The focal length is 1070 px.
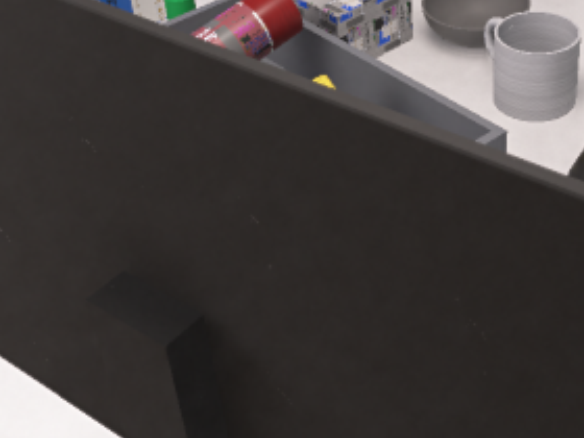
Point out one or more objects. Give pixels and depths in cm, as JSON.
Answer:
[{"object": "monitor", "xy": [286, 332], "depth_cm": 47.3}, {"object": "box", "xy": [357, 5], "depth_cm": 114.2}]

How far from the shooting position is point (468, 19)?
4.074ft

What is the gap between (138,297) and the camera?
52.5 cm

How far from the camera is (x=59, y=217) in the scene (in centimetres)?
56.0

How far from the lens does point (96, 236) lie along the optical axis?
544 mm

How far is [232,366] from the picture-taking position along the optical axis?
1.720 feet

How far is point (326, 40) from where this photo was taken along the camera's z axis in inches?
43.31

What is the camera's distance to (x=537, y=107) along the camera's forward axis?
42.02 inches
